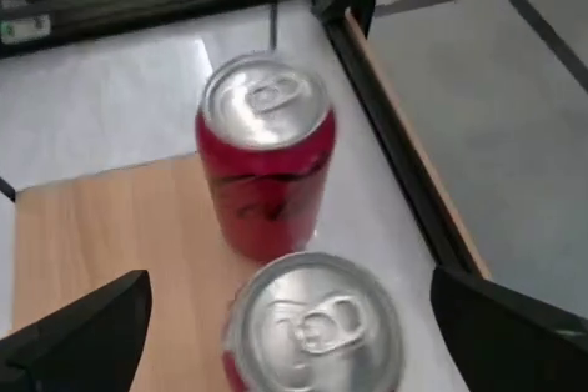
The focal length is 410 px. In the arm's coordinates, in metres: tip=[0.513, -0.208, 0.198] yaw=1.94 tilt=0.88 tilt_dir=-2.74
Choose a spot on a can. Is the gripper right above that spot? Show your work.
Can: pixel (311, 356)
Where the gripper would land: (288, 323)
Gap right in the picture ≈ 0.007 m
Gap up in the picture ≈ -0.010 m
Picture right, in the arm's axes = (cos(yaw), sin(yaw)) = (cos(1.94), sin(1.94)) = (-0.361, 0.933)
Picture up, in the arm's axes = (-sin(yaw), cos(yaw)) = (-0.933, -0.361)
Move = gap right × picture right + gap up × picture up = 0.007 × (-0.361, 0.933) + (-0.010) × (-0.933, -0.361) = (0.007, 0.010) m
Goal = tip + move = (0.513, -0.208) + (0.007, 0.010) = (0.520, -0.198) m
Length of the move = √(0.007² + 0.010²) = 0.012 m
Lined up (within 0.02 m)? 0.012 < 0.02, so yes
